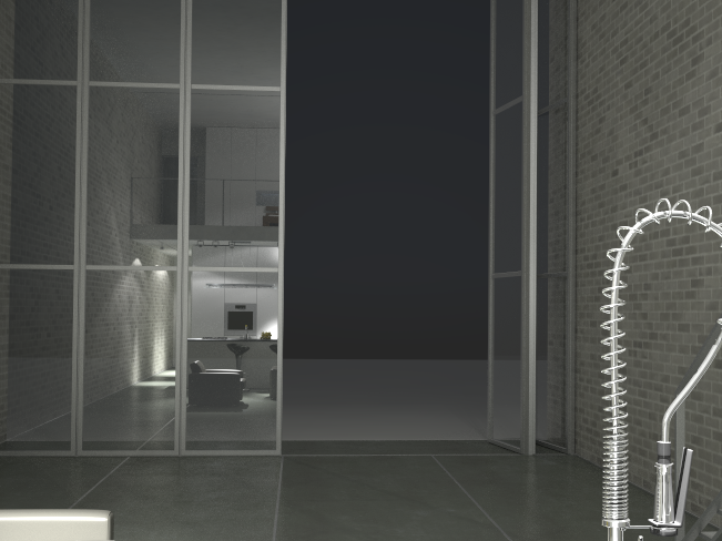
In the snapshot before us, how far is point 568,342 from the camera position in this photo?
10.9 m

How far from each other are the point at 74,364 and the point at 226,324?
1650 millimetres

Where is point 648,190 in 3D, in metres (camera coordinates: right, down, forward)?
(2.56, -0.71, 8.71)

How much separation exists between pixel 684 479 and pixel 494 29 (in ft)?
36.7

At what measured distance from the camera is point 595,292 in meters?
10.2

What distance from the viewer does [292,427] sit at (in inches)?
521

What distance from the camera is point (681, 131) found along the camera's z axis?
7960 mm

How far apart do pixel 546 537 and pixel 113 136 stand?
21.1 ft

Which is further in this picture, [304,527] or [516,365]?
[516,365]

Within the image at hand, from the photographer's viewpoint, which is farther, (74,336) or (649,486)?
(74,336)

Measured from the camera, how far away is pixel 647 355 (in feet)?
28.4

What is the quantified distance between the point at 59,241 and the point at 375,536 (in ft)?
17.9

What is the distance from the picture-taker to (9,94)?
1061 cm

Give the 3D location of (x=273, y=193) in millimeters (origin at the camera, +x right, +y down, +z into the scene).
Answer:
(-951, -837, 10746)

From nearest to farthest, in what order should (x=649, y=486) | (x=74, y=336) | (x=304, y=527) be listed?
1. (x=304, y=527)
2. (x=649, y=486)
3. (x=74, y=336)

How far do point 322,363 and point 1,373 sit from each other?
19568mm

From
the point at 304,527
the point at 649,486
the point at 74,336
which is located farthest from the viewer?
the point at 74,336

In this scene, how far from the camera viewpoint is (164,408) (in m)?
10.6

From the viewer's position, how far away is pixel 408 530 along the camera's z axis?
23.0 ft

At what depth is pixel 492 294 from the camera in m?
11.8

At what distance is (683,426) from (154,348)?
645cm

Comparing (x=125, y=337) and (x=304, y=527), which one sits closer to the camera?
(x=304, y=527)

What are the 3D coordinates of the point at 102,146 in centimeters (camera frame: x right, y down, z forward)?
(-277, -132, 1064)
